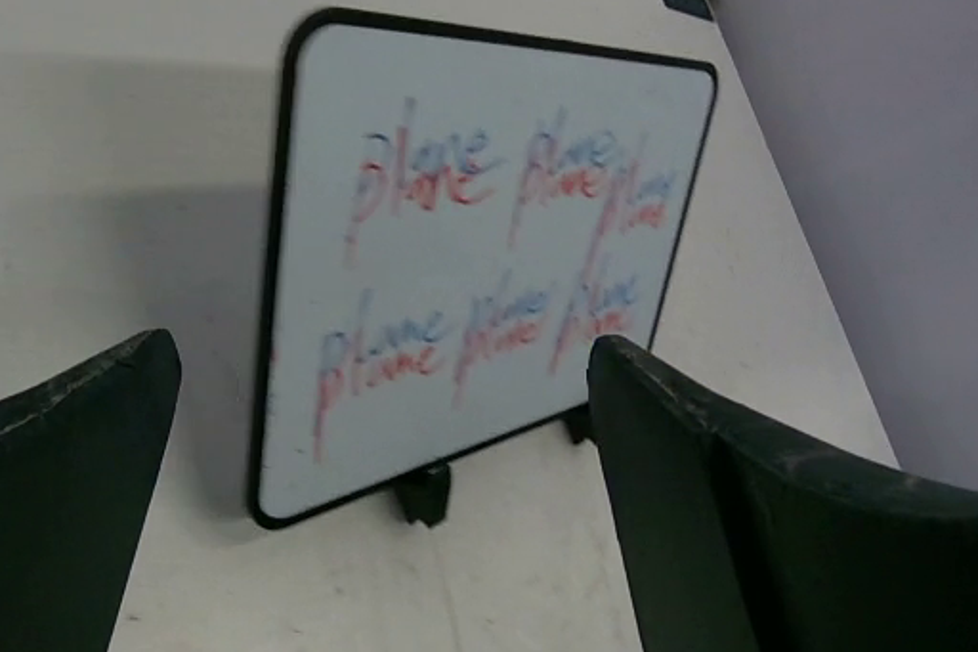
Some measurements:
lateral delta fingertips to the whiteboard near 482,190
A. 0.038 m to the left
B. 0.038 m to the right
B.

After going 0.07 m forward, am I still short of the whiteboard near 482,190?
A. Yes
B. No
A.

